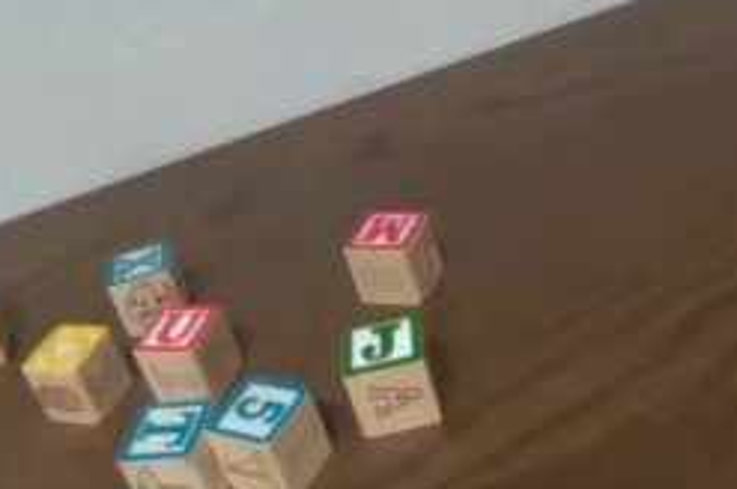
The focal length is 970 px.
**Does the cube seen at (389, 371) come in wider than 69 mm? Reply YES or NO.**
NO

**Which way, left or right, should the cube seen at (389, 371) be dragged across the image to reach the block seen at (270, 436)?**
left

